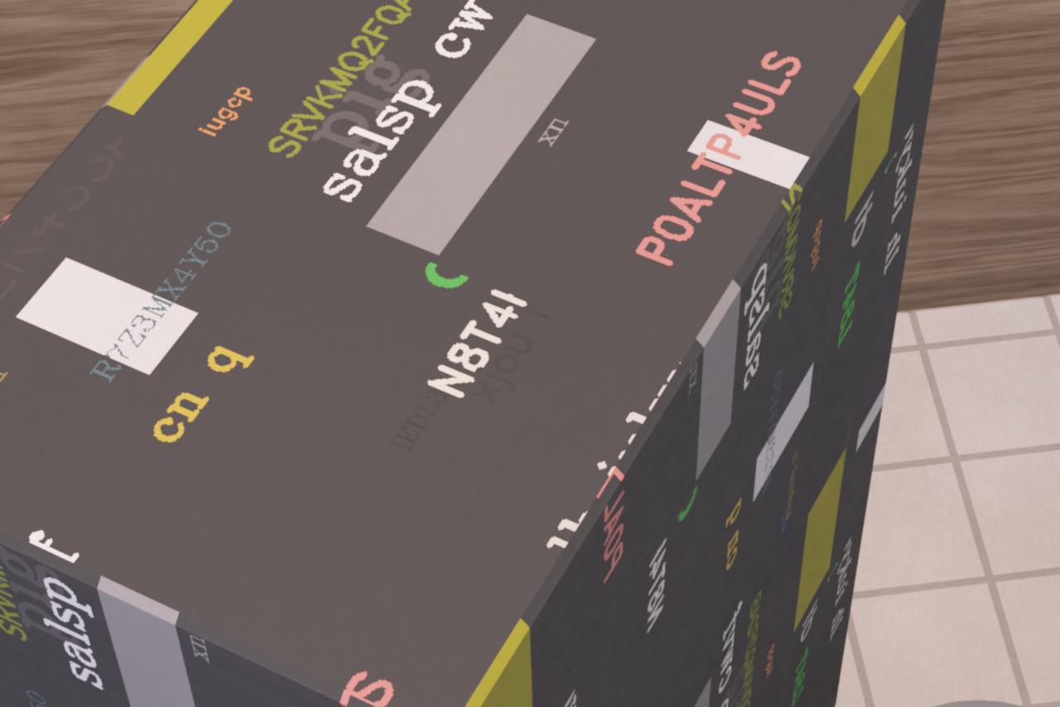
> Give me the range from the camera to the surface at (824, 585). (in centimetres)
30.9 cm.
> Work out how far the surface at (283, 676) is from the camera's viewpoint. (in centimetres)
19.1 cm.
> Taking the surface at (485, 298) as the reference, how far behind it is the surface at (869, 199) in depth? (in centimetres)
3.5 cm behind.
> Tell me the distance from the viewpoint to the surface at (938, 100). (in centimetres)
Approximately 80.6 cm.
> What's farther from the viewpoint: the surface at (744, 478) or the surface at (376, 492)?
That's the surface at (744, 478).
